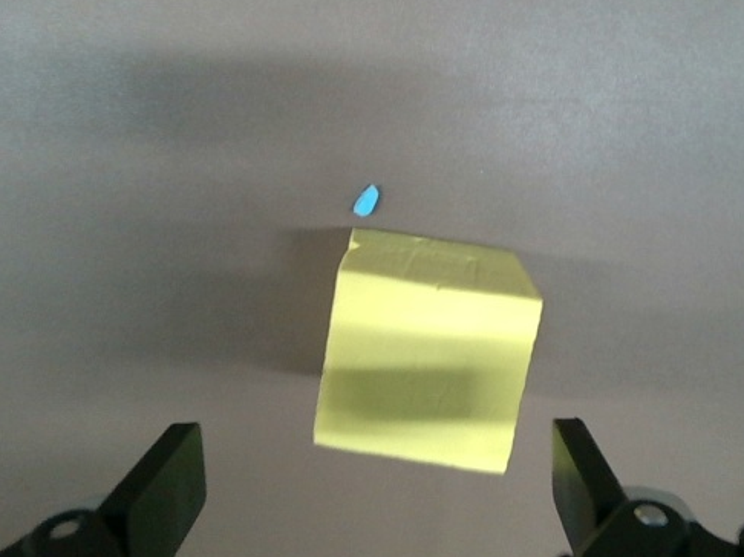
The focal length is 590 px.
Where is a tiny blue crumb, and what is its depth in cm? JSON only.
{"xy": [365, 205], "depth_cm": 22.8}
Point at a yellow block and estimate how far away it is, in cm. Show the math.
Pixel: (434, 320)
Edges: (329, 335), (527, 366)
Size in pixels = √((527 - 329)² + (366 - 335)²) = 200 px
Real size ≈ 6.2 cm
Depth = focal length · real size / size in pixels = 590 · 6.2 / 200 = 18.3 cm
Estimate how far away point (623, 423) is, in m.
0.249
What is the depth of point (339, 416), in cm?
18.8
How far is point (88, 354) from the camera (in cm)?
24.1
